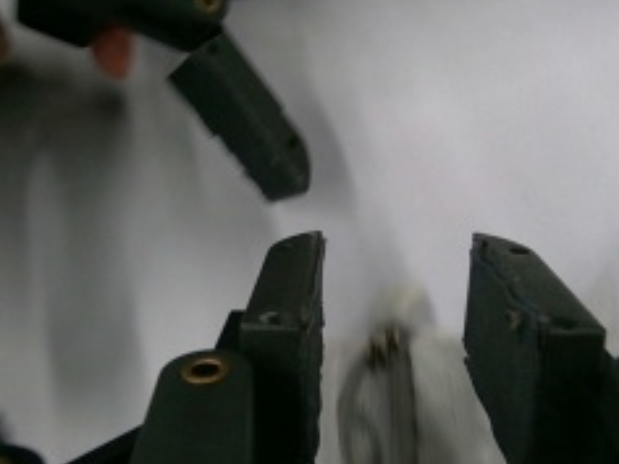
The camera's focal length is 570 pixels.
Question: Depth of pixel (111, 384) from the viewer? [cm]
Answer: 14.8 cm

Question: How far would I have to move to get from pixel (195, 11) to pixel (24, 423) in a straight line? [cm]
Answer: 10.9 cm

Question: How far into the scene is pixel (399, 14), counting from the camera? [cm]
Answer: 20.0 cm

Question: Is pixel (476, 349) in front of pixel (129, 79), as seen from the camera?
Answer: yep

